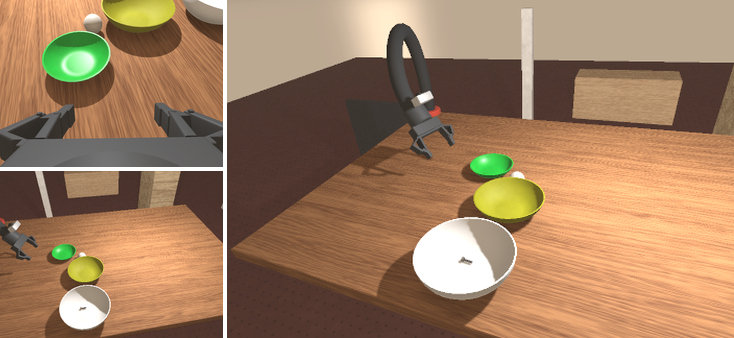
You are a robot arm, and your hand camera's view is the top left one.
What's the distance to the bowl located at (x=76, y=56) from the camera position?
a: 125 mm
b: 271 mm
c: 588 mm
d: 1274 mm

b

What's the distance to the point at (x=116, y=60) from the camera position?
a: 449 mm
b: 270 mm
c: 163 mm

b

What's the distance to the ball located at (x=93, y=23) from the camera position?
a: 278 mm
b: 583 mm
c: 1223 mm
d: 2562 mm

a

